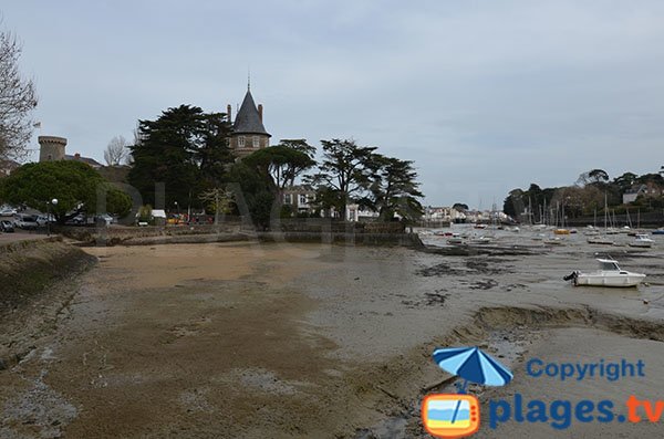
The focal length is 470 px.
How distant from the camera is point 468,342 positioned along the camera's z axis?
1016 cm

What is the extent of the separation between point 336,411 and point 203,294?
30.1 feet

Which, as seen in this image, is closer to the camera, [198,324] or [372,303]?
[198,324]

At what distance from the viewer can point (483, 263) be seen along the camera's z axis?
96.3 ft

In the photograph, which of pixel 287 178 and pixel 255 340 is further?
pixel 287 178

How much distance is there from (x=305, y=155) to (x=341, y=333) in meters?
41.5

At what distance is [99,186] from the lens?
32.5 m

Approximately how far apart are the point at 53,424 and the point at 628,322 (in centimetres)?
1284

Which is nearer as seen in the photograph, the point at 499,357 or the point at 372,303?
the point at 499,357

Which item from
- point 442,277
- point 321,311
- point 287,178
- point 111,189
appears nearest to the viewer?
point 321,311

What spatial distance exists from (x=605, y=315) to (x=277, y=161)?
40.3 metres

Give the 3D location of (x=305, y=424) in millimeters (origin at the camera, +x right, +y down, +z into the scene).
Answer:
(-310, 2441, 5609)

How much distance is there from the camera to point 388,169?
46250 mm

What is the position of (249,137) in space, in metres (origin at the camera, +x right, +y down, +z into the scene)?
(-11.13, -11.06, 63.53)

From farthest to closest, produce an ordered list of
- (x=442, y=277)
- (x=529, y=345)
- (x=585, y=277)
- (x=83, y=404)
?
(x=442, y=277), (x=585, y=277), (x=529, y=345), (x=83, y=404)

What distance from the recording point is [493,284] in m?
19.2

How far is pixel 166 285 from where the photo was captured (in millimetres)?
15836

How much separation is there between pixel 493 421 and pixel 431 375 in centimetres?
171

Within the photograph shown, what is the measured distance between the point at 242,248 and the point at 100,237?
961cm

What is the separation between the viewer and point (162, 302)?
12.8 metres

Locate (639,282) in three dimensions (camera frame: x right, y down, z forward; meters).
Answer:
(12.06, 2.48, 18.47)

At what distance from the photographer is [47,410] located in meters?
5.59

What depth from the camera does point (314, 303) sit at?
1364 centimetres
